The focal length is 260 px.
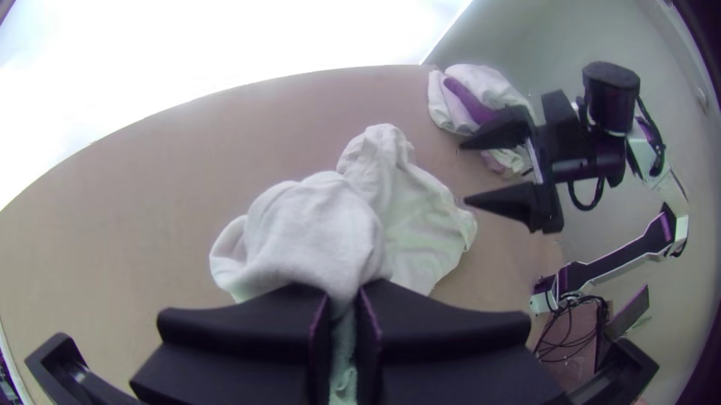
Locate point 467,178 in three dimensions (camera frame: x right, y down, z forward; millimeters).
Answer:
(262, -61, 498)

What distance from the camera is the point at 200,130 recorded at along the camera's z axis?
0.32m

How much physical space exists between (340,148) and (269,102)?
140mm

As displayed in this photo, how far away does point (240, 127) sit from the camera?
13.67 inches

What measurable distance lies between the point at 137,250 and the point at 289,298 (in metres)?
0.28

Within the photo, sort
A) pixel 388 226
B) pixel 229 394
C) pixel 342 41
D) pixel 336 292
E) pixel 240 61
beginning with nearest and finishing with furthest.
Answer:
pixel 229 394
pixel 336 292
pixel 388 226
pixel 240 61
pixel 342 41

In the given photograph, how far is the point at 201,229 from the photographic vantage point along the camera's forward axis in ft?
0.90

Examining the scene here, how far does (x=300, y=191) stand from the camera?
0.351 feet

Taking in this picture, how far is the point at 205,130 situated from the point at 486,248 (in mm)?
522

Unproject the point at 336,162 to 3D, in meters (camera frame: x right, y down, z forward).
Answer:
(-0.008, -0.068, 0.384)

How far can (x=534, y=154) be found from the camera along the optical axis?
0.22 m

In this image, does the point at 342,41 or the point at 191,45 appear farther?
the point at 342,41

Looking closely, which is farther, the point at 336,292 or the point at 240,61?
the point at 240,61

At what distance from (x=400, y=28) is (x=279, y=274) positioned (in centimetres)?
92.0

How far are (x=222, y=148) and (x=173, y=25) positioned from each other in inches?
12.50

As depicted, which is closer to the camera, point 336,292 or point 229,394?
point 229,394

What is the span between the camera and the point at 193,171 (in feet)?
0.97

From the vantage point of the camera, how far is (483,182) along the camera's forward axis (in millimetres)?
519

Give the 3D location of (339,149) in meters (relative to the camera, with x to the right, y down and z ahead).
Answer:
(-0.004, -0.090, 0.397)

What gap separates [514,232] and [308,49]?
0.71m

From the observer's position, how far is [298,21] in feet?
1.66

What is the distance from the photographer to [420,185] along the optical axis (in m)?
0.37

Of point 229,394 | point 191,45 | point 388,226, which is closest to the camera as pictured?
point 229,394
